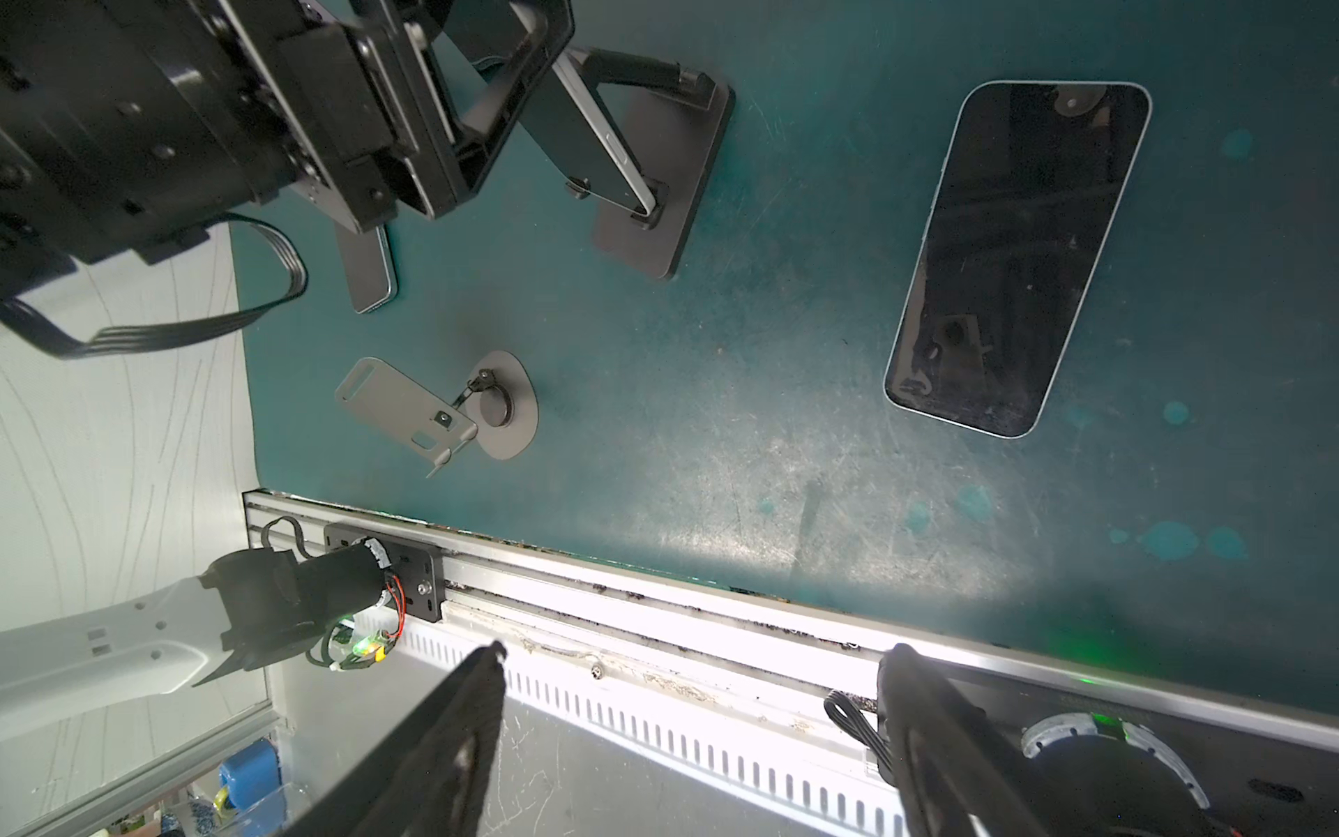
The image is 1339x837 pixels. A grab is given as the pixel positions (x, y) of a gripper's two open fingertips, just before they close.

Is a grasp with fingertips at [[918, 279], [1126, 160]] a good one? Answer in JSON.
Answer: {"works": false, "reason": "finger_hits_object"}

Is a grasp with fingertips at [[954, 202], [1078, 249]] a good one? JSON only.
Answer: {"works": false, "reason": "slips"}

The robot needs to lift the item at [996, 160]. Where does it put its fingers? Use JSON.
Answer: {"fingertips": [[910, 223], [1114, 283]]}

